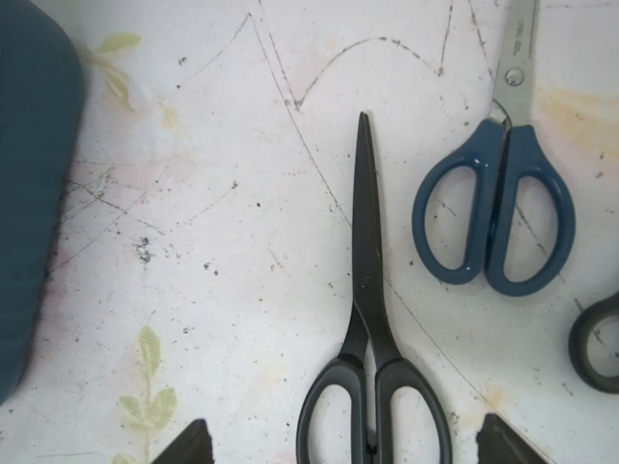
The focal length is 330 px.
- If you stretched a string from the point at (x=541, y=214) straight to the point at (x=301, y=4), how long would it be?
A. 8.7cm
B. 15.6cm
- B
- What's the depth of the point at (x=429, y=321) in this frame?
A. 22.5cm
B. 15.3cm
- B
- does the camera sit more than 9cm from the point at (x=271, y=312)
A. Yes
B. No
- A
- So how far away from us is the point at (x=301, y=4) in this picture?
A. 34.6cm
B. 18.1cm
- B
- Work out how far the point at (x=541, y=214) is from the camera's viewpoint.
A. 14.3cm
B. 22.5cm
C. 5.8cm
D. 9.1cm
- A
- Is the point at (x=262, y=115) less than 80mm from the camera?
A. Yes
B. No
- B
